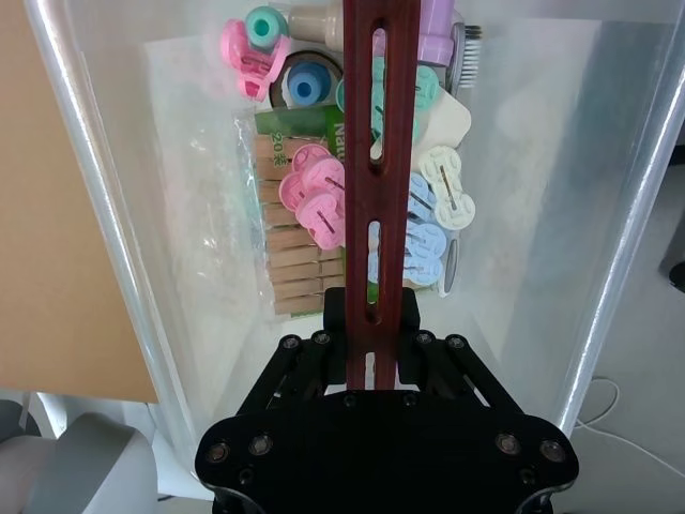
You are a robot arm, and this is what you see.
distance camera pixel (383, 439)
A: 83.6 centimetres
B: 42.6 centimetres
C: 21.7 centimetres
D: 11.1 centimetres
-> D
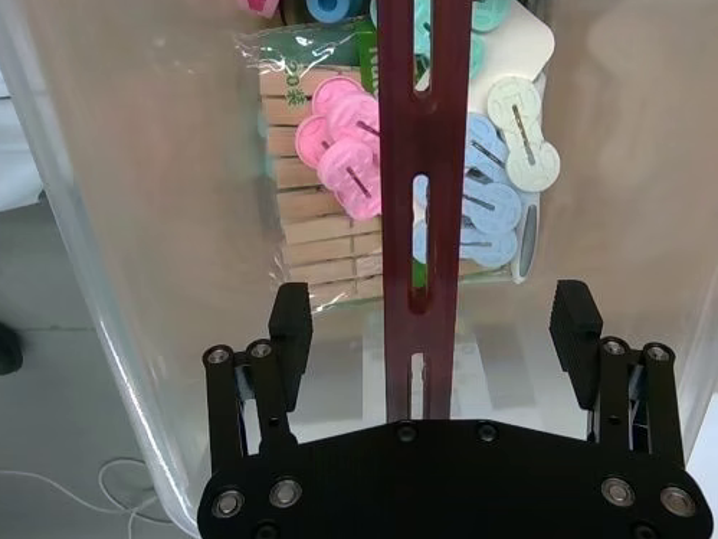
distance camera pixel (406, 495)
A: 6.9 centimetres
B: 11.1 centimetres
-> B
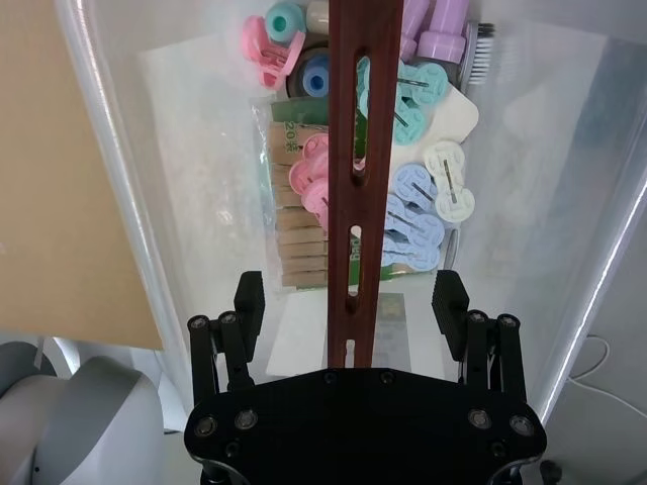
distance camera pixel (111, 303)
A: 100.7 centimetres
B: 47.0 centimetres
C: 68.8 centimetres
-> B
